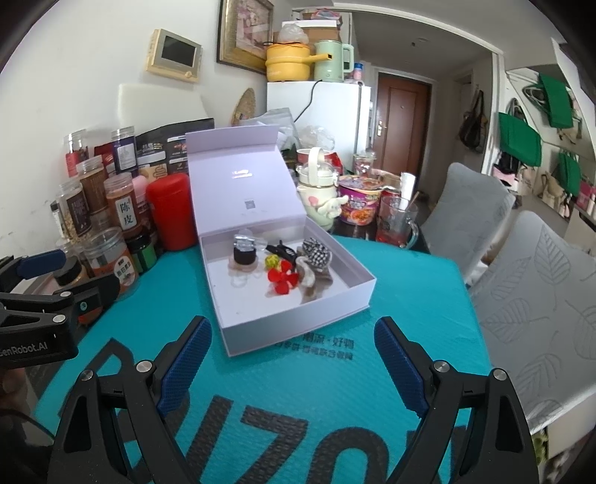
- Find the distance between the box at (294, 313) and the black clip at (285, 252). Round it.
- around 18 centimetres
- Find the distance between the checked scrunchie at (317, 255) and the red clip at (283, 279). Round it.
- around 7 centimetres
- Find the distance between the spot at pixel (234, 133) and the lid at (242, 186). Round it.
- around 14 centimetres
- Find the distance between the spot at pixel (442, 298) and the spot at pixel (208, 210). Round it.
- around 46 centimetres
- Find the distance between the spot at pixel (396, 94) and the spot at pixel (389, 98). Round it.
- around 14 centimetres
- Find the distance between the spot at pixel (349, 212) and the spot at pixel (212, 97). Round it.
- around 67 centimetres
